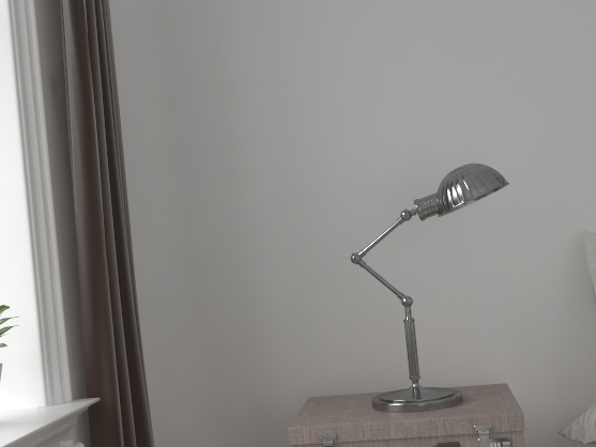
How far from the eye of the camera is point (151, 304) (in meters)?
3.46

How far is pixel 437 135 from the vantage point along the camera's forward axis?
3336 millimetres

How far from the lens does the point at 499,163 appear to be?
10.8 ft

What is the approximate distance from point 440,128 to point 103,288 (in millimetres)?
1314

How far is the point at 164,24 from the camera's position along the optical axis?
347 centimetres

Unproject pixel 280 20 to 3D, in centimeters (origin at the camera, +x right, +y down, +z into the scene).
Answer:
(-6, -73, 341)

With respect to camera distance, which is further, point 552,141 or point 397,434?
point 552,141

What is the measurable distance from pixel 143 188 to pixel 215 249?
0.35 metres

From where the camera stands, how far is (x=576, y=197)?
3273mm

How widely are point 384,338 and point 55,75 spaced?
56.4 inches

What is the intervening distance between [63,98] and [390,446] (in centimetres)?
144

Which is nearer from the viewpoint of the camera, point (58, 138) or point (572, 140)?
point (58, 138)

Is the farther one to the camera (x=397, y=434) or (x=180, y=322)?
(x=180, y=322)

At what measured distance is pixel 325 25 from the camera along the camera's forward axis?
11.1 ft

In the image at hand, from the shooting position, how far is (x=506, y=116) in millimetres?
3305

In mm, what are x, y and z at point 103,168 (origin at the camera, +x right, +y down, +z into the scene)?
(-594, -168, 2872)

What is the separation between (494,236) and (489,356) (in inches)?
16.3

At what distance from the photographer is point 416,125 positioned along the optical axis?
11.0 ft

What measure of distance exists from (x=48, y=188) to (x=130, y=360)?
1.99ft

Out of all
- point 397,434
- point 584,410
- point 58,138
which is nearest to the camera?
point 397,434

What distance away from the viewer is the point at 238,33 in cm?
343

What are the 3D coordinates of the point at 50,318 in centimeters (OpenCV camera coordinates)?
(-71, 27, 269)

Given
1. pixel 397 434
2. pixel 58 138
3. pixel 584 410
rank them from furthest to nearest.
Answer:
pixel 584 410 > pixel 58 138 > pixel 397 434
